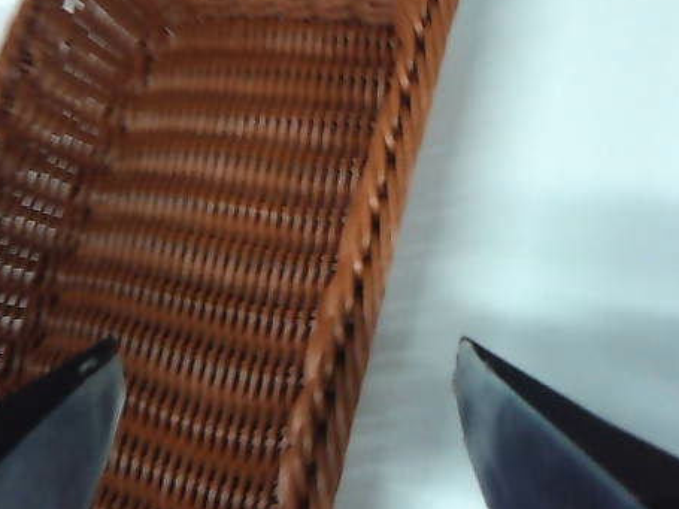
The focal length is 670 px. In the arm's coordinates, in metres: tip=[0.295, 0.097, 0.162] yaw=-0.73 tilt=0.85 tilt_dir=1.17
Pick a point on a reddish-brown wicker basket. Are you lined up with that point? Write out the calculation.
Reddish-brown wicker basket: pixel (235, 230)
Going straight down, the gripper lands at: (419, 456)
Gap right in the image ~ -0.068 m
Gap up in the image ~ 0.089 m
Image right, in the arm's axes = (cos(yaw), sin(yaw)) = (cos(-0.73), sin(-0.73)) = (0.745, -0.667)
Image up, in the arm's axes = (-sin(yaw), cos(yaw)) = (0.667, 0.745)
Move = gap right * image right + gap up * image up = -0.068 * (0.745, -0.667) + 0.089 * (0.667, 0.745) = (0.009, 0.112) m
Target = tip + move = (0.295, 0.097) + (0.009, 0.112) = (0.304, 0.209) m
Length of the move = sqrt(0.009**2 + 0.112**2) = 0.112 m
Lined up (within 0.02 m)? 0.112 >= 0.02, so no
